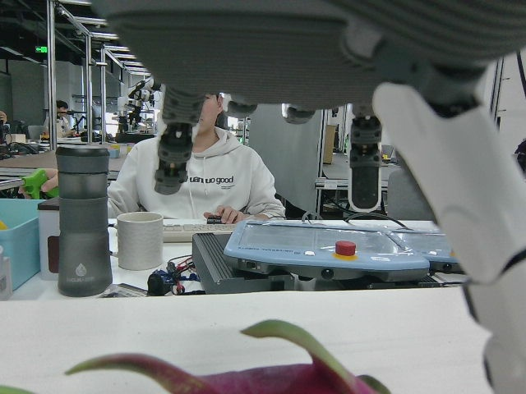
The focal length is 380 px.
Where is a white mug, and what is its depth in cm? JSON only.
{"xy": [140, 240], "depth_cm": 69.1}
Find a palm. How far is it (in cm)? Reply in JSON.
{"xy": [329, 42], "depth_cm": 8.1}
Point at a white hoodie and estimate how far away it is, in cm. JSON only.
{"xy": [198, 181], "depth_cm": 133.0}
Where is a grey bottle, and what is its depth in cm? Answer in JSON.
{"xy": [83, 217], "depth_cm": 56.6}
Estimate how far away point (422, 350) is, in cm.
34.5
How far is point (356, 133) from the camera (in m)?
0.190
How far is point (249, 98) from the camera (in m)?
0.103
